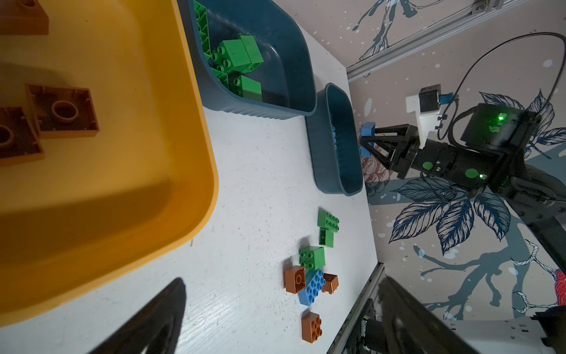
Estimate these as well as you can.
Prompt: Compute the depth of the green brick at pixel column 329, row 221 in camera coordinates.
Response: Around 44.5 centimeters.

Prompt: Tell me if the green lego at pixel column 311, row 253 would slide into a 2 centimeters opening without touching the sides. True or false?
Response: False.

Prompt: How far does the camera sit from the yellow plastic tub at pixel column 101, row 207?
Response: Around 16.8 centimeters.

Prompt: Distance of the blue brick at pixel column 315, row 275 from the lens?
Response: Around 37.6 centimeters.

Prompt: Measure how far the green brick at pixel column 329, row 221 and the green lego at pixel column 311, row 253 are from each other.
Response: Around 10.3 centimeters.

